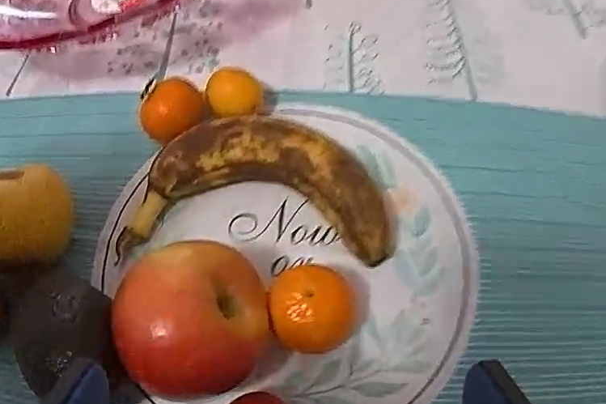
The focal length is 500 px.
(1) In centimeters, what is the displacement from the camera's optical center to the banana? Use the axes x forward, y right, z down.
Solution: (25.5, -3.0, -4.0)
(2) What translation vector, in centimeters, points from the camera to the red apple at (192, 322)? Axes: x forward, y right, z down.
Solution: (18.4, -3.6, 3.6)
